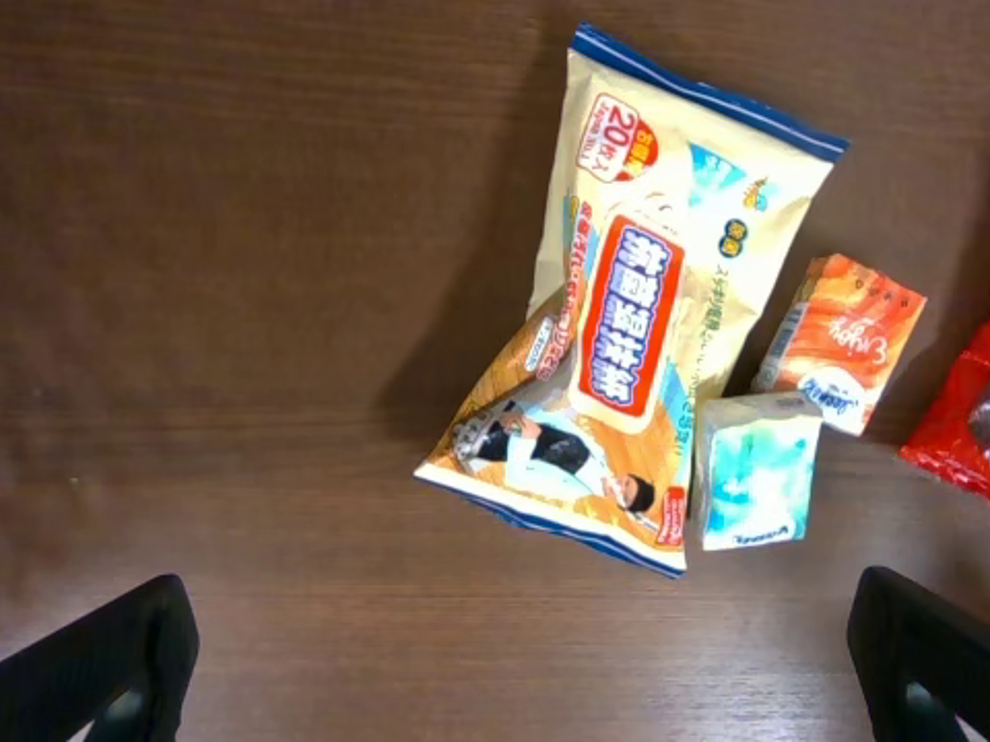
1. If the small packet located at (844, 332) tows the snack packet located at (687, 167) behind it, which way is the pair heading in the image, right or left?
right
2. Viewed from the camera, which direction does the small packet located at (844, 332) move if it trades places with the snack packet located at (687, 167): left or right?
left
